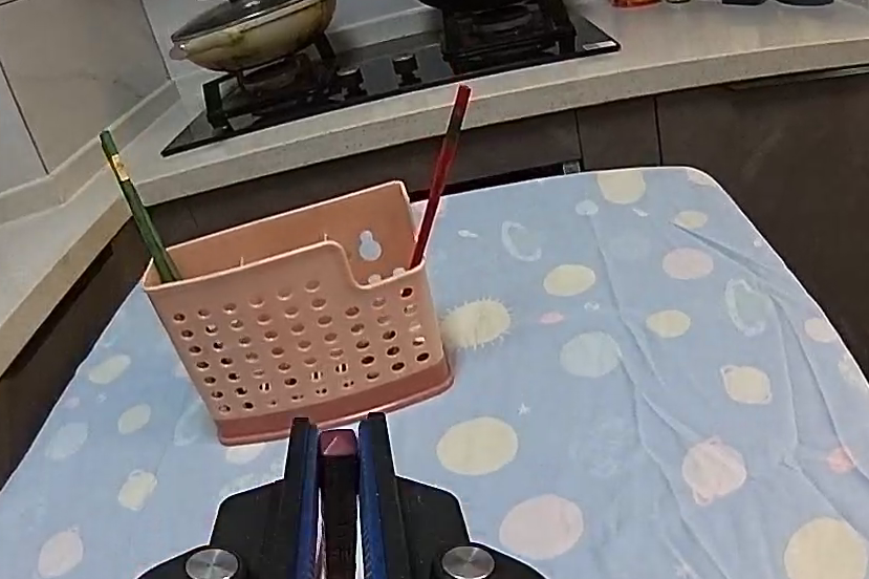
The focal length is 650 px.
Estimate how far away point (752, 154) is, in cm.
82.7
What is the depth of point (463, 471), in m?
0.402
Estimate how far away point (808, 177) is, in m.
0.826
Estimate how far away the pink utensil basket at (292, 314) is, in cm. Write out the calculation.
True span ~ 18.0 cm
Edge pixels: (179, 356), (427, 285)
Span in the image = sqrt((427 - 179)**2 + (356 - 285)**2) = 258 px
Depth = focal length * true span / span in the image = 650 * 18.0 / 258 = 45.3 cm
